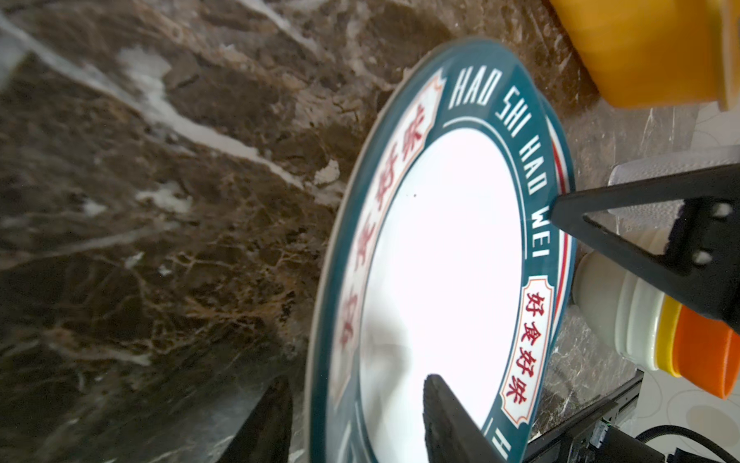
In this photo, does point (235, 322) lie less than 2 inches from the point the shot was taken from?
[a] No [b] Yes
a
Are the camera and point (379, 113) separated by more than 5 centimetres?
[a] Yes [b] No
a
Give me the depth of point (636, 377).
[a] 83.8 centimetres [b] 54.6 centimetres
b
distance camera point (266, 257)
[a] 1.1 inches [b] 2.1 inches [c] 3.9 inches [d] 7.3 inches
c
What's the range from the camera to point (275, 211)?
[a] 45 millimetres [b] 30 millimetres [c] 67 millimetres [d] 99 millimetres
d
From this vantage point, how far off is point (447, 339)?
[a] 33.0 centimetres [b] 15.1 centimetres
b
